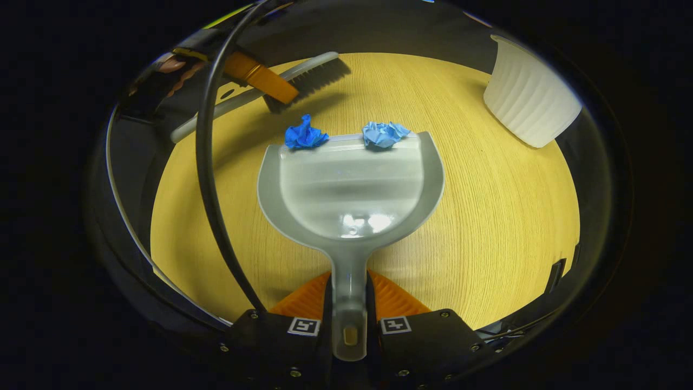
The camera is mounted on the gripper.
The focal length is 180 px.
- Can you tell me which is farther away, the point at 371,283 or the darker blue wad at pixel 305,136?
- The darker blue wad at pixel 305,136
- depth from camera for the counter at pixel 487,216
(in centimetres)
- 16.2 cm
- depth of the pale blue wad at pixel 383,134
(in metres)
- 0.172 m
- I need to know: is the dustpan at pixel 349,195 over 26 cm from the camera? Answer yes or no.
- No
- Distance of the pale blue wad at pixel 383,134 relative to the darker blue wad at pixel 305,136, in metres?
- 0.087 m
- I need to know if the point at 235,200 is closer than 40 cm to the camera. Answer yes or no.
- Yes
